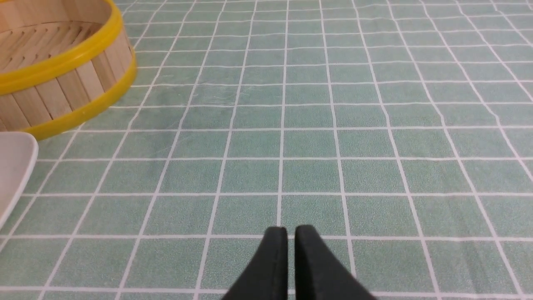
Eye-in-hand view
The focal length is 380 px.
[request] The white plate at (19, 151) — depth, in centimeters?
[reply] 31.2 centimeters
